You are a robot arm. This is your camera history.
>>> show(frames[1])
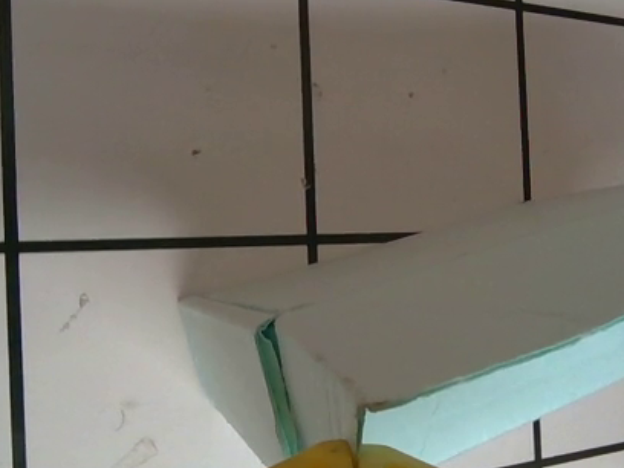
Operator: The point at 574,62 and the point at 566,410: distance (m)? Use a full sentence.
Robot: The distance from the point at 574,62 to the point at 566,410 is 0.158 m.
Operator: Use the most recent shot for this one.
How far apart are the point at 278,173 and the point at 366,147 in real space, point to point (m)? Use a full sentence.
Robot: The point at 278,173 and the point at 366,147 sit about 0.037 m from each other.
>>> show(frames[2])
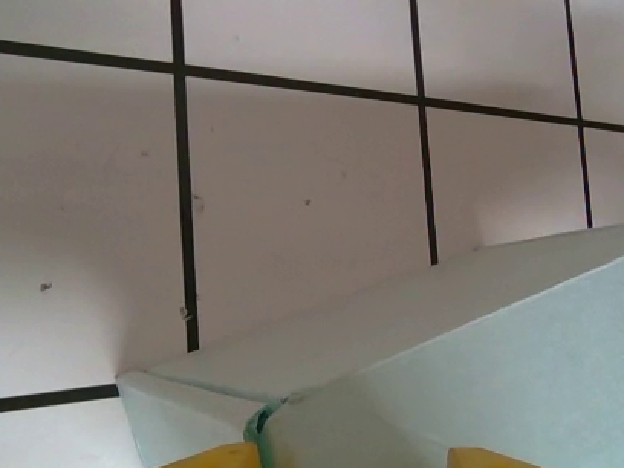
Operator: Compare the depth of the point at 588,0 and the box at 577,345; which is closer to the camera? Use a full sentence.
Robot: Of the box at 577,345 and the point at 588,0, the one nearer the lens is the box at 577,345.
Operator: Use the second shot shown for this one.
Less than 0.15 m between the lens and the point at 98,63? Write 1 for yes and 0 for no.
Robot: 0
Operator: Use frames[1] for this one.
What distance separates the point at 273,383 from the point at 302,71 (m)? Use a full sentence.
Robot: The straight-line distance between the point at 273,383 and the point at 302,71 is 0.133 m.
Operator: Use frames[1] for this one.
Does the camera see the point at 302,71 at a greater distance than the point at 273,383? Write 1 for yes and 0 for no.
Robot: 1
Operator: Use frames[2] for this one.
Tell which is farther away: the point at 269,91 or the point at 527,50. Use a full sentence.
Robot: Of the point at 269,91 and the point at 527,50, the one farther from the camera is the point at 527,50.
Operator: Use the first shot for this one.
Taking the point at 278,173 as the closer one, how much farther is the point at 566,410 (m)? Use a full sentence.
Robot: The point at 566,410 sits deeper in the scene than the point at 278,173, by 0.037 m.
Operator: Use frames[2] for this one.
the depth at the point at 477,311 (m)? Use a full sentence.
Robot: The distance between the lens and the point at 477,311 is 0.122 m.
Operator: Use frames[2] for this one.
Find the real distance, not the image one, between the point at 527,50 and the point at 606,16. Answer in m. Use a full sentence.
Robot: The vector from the point at 527,50 to the point at 606,16 has a length of 0.071 m.
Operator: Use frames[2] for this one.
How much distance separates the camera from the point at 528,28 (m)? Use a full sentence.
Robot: Measured from the camera, the point at 528,28 is 0.285 m away.
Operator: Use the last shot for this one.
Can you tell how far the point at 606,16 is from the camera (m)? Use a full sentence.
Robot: In camera coordinates, the point at 606,16 has a depth of 0.316 m.
